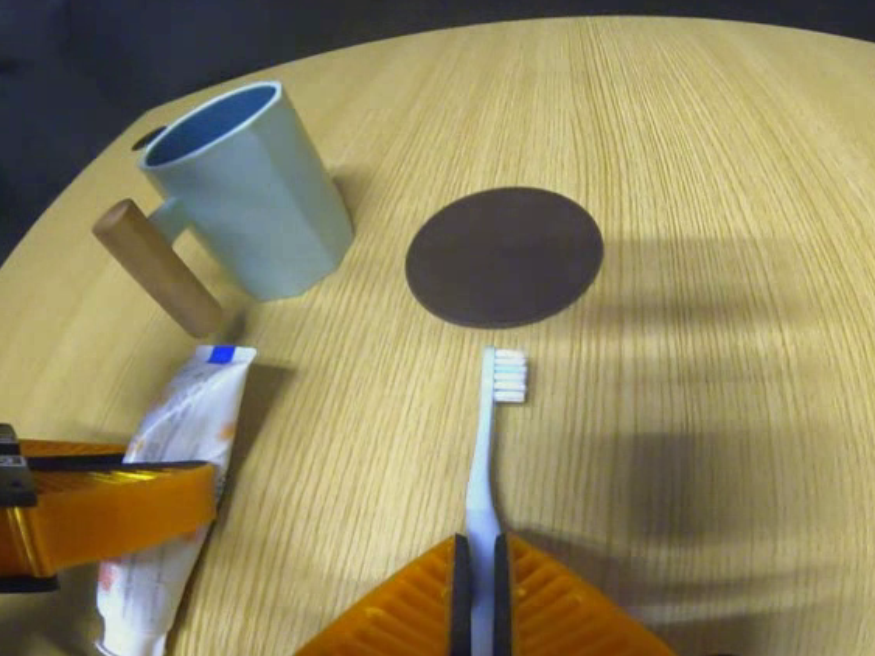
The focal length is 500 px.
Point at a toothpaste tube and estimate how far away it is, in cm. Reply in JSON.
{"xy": [190, 417], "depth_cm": 16.3}
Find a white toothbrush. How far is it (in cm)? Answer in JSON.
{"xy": [488, 443], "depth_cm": 16.9}
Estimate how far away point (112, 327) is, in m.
0.27
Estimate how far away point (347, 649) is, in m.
0.09
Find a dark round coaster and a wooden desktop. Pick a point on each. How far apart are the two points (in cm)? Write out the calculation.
Dark round coaster: pixel (504, 257), depth ~ 22.7 cm
Wooden desktop: pixel (843, 383), depth ~ 15.6 cm
Gap in the image plane ~ 14.6 cm
Depth gap = 22.7 - 15.6 = 7.1 cm
Straight-line distance = sqrt(gap in the image plane**2 + depth gap**2) = sqrt(14.6**2 + 7.1**2) = 16.2 cm
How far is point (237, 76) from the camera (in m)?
0.55
